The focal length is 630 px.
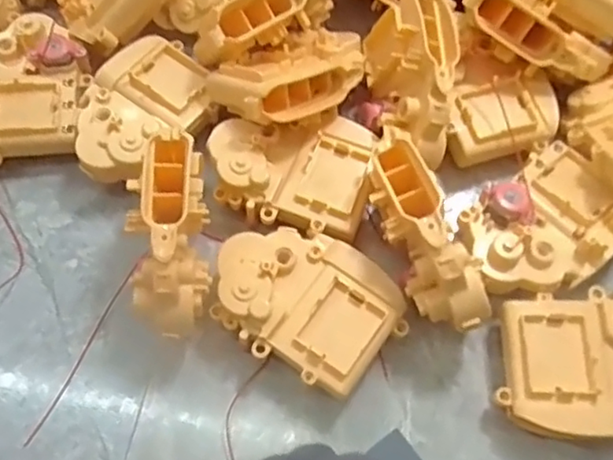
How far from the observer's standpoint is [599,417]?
30.9 centimetres

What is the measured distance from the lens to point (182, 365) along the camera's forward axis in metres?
0.346

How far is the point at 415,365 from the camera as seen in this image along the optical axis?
1.141ft

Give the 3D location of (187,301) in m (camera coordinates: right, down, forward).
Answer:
(-0.059, 0.036, 0.313)

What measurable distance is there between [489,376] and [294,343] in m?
0.112

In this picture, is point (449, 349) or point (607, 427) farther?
point (449, 349)

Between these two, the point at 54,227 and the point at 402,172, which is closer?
the point at 402,172

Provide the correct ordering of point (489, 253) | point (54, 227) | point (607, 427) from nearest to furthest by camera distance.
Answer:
point (607, 427), point (489, 253), point (54, 227)

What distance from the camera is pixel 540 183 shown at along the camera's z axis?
36.3 cm

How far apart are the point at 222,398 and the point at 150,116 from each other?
17.0 centimetres

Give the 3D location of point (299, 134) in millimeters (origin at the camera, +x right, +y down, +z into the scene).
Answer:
(-4, -57, 376)

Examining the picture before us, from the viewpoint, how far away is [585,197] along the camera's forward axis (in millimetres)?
360

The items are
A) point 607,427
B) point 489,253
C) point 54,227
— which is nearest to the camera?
point 607,427

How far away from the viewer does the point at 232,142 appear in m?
0.364

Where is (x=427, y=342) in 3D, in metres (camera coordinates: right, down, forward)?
(0.068, 0.063, 0.353)

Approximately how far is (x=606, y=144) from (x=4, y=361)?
1.152 ft

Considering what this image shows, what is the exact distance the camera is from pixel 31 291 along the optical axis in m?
0.361

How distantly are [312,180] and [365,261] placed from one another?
0.191ft

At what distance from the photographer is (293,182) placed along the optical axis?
360 millimetres

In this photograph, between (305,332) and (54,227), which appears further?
(54,227)

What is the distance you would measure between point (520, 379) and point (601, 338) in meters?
0.049

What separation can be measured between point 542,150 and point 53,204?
299 millimetres

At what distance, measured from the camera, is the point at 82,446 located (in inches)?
12.89
